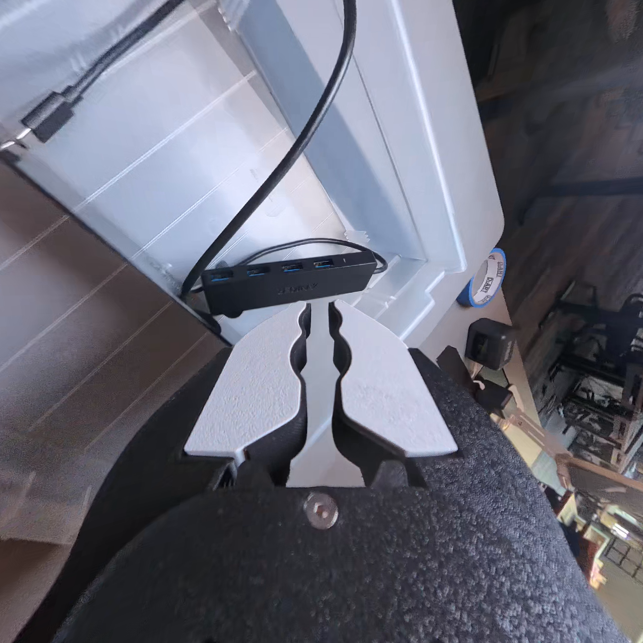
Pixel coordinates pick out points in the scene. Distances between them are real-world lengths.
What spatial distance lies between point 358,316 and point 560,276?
124.01 inches

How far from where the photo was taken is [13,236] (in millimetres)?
141

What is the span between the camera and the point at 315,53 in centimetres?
16.9

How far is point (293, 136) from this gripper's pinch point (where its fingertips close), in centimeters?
13.9

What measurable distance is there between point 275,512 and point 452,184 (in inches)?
13.60

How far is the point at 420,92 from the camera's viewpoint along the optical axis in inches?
4.88

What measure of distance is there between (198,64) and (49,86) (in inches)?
2.95

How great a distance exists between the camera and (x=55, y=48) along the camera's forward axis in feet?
0.423

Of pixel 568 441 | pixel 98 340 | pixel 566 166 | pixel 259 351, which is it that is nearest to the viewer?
pixel 259 351

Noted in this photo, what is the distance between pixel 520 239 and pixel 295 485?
2219 millimetres

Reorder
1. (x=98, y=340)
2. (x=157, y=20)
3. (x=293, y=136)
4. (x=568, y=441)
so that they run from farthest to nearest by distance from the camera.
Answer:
(x=568, y=441), (x=293, y=136), (x=98, y=340), (x=157, y=20)

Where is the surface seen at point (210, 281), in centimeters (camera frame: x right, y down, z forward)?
(-5.9, -2.1, 14.4)

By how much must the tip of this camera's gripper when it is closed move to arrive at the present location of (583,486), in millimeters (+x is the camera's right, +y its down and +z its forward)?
(574, 369, 446)

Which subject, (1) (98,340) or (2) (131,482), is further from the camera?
(1) (98,340)

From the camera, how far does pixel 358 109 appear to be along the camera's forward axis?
0.492 feet

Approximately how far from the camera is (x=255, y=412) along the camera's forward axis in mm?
72

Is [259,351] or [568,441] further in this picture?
[568,441]

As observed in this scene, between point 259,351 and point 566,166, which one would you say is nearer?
point 259,351

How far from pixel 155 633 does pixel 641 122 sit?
2114mm

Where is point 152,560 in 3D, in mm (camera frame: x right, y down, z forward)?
(-27, 39, 44)

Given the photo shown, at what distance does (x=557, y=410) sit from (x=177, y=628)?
5.222 metres

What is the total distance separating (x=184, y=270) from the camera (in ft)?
0.616

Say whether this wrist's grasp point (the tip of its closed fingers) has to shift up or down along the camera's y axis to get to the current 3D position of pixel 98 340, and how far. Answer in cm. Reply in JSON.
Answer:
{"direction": "down", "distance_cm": 2.0}

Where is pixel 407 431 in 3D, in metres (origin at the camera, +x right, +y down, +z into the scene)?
(0.022, 0.028, 0.068)

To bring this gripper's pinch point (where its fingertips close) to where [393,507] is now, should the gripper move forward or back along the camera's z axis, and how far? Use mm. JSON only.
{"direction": "back", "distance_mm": 94}

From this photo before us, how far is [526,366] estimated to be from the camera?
2706 mm

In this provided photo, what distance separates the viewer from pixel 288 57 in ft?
0.575
